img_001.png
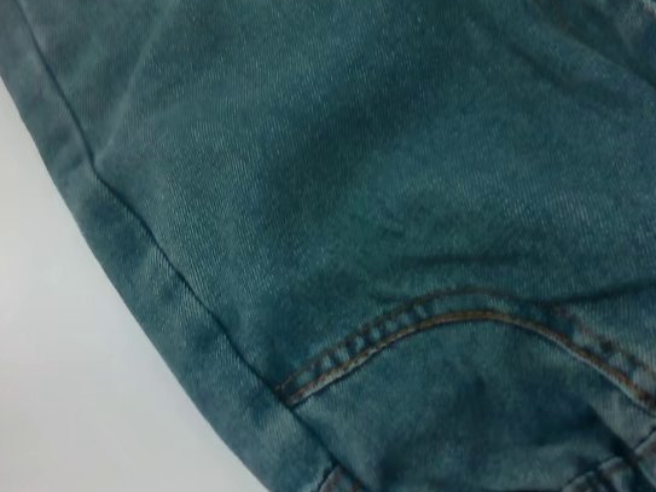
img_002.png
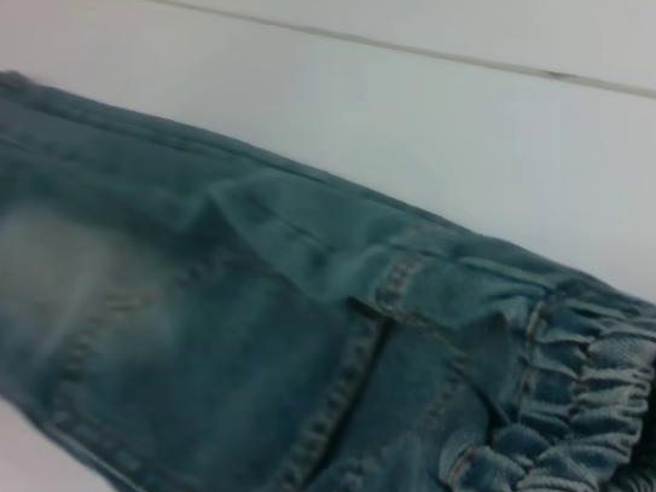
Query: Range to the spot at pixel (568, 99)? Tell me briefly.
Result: 0.347 m or so.
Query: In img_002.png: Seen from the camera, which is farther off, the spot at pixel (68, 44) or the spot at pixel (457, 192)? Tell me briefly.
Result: Farther: the spot at pixel (68, 44)
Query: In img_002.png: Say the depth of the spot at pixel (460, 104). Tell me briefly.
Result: About 0.366 m.
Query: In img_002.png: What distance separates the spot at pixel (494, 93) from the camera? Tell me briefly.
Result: Somewhere near 0.362 m.
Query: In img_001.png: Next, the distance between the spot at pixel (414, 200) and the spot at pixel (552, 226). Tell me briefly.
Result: 0.038 m or so.
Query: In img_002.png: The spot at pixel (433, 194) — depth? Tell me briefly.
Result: 0.341 m from the camera.
